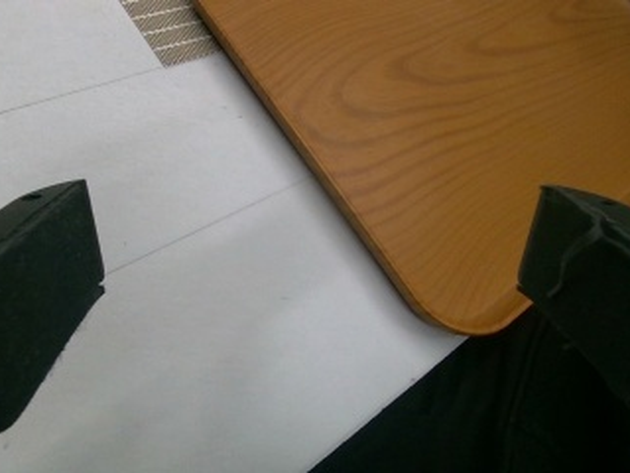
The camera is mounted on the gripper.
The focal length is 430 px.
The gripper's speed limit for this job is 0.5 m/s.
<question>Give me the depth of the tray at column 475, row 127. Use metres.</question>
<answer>~0.265 m</answer>
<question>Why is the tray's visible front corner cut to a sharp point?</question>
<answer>It isn't; that corner is rounded.</answer>
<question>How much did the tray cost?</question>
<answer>Can't tell from the photo.</answer>
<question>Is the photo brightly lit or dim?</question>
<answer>Dim</answer>
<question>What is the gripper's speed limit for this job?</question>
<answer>0.5 m/s</answer>
